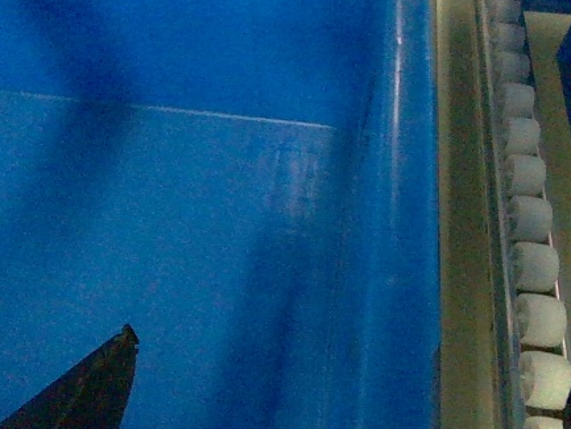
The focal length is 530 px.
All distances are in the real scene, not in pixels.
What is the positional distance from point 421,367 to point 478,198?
0.947 ft

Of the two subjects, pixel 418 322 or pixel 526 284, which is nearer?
pixel 418 322

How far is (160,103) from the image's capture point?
35.9 cm

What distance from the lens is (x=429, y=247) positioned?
119mm

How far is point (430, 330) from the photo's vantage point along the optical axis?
106 millimetres

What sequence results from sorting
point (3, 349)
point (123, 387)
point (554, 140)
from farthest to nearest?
point (554, 140) > point (3, 349) > point (123, 387)

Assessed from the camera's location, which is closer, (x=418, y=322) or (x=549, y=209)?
(x=418, y=322)

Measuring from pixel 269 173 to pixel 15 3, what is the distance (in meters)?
0.175

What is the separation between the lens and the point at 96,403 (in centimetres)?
8.5

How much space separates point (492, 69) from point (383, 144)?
31.7cm

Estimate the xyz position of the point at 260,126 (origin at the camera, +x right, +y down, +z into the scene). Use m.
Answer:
(-0.016, -0.058, 0.350)

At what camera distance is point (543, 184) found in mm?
354

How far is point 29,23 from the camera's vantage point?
0.317m

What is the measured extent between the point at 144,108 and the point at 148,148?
3.5 centimetres

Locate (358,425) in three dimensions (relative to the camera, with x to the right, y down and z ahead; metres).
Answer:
(0.013, 0.039, 0.096)

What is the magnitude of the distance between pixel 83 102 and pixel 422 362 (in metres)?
0.328

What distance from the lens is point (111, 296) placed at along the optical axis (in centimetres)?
29.0

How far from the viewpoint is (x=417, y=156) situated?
5.36 inches

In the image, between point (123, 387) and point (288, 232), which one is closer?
point (123, 387)

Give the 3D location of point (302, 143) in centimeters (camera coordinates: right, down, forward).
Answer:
(1.1, -4.6, 34.3)

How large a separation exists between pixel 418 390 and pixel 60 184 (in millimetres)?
290

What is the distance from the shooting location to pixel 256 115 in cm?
35.2

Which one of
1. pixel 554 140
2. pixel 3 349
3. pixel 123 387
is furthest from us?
pixel 554 140
